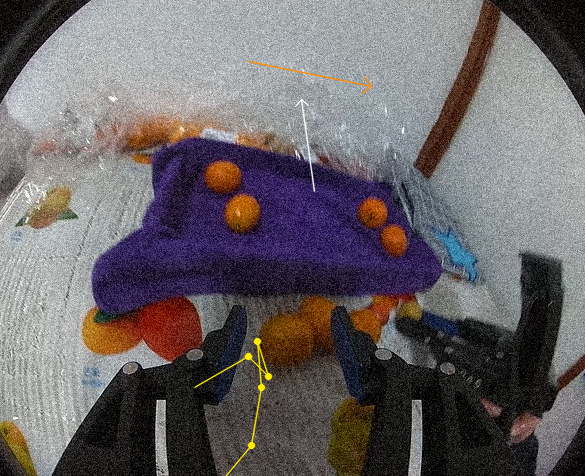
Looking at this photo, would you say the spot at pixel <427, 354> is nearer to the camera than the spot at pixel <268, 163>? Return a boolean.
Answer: True
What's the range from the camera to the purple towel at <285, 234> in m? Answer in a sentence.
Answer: I'd estimate 0.226 m.
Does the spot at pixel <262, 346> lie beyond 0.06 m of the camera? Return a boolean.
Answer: True
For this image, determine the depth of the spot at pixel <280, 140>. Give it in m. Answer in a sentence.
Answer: I'd estimate 0.352 m.
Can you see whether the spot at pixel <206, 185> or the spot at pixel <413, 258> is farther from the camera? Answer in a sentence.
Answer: The more distant is the spot at pixel <413, 258>.
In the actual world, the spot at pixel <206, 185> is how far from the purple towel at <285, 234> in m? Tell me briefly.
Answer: Around 0.108 m, point to point.
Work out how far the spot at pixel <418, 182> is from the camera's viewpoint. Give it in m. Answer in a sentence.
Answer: I'd say 0.454 m.
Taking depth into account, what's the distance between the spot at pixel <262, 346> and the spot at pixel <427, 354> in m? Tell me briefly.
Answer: Best guess: 0.174 m.
